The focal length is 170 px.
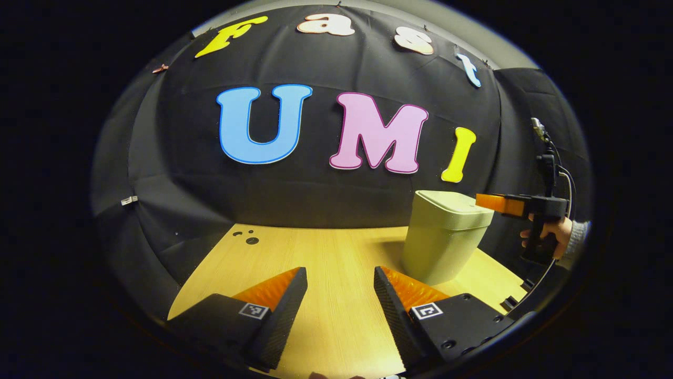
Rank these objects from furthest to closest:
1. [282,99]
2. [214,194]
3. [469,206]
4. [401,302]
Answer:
1. [214,194]
2. [282,99]
3. [469,206]
4. [401,302]

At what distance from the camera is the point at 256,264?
17.21 inches

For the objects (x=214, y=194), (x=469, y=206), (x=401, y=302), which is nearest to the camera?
(x=401, y=302)

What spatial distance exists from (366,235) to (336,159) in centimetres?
37.5

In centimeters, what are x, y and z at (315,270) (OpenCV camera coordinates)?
(-6.8, 26.3, 45.0)

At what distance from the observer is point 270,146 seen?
479 mm

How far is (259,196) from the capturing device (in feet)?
1.851

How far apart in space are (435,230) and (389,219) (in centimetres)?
37.1

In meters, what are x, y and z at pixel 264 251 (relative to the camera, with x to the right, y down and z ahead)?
(-0.253, 0.229, 0.506)

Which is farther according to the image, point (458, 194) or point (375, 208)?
point (375, 208)

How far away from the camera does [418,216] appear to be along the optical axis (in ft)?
1.389

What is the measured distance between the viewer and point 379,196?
2.111ft

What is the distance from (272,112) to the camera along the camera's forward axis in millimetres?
433

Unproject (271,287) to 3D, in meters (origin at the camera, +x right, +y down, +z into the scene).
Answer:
(-0.050, 0.080, 0.100)

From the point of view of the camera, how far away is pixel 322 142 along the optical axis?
511 millimetres

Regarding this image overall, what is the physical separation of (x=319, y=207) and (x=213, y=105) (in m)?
0.581

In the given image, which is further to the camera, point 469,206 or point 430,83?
point 430,83

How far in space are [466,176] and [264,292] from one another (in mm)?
902

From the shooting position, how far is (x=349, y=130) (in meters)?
0.502

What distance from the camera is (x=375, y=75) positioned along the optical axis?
1.398 feet

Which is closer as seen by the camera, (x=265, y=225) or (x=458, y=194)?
(x=458, y=194)

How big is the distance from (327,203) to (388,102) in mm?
470

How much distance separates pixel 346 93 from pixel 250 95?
306 millimetres
